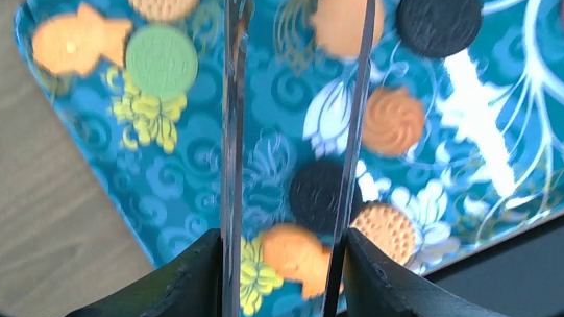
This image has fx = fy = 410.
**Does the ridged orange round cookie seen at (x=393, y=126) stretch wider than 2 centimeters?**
Yes

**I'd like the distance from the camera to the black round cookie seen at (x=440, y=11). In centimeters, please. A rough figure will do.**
Roughly 23 centimeters.

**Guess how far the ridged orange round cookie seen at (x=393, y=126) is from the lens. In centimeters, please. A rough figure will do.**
24 centimeters or so.

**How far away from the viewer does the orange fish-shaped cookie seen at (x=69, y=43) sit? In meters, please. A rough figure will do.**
The depth is 0.24 meters.

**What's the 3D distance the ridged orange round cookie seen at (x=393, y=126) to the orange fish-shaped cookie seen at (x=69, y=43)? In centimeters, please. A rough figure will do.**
Close to 20 centimeters.

